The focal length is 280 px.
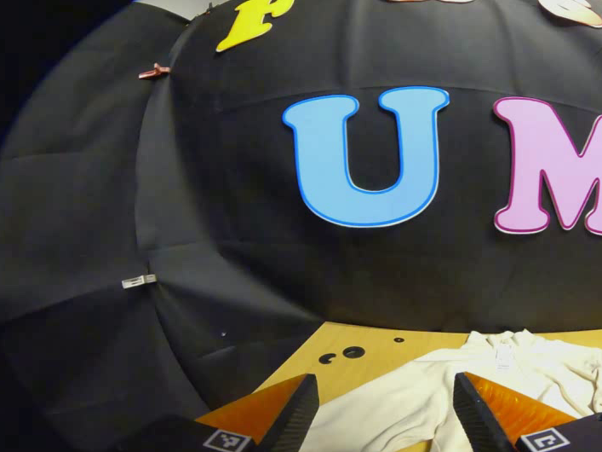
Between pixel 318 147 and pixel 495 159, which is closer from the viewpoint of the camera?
pixel 495 159

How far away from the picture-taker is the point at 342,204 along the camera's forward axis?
49.3 cm

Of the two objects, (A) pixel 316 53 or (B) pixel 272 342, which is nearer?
(A) pixel 316 53

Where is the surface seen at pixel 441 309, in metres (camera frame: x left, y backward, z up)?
(-0.303, -0.514, -0.209)

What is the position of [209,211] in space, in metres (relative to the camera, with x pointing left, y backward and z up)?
(0.237, -0.667, 0.046)

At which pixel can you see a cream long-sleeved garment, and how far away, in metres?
[523,379], 0.288 metres

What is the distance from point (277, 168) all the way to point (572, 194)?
0.56m

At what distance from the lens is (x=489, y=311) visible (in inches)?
17.95

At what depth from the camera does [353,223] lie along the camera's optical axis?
0.49m

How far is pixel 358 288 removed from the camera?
59.0 cm

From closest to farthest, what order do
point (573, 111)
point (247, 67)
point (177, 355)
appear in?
point (573, 111) < point (247, 67) < point (177, 355)

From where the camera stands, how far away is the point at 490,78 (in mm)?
325

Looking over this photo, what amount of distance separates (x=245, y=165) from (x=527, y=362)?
30.23 inches

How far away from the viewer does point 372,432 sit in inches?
11.19

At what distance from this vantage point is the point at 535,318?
401mm

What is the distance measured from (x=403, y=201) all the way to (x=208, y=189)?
0.47m

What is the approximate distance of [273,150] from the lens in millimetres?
541

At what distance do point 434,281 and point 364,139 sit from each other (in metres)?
0.34
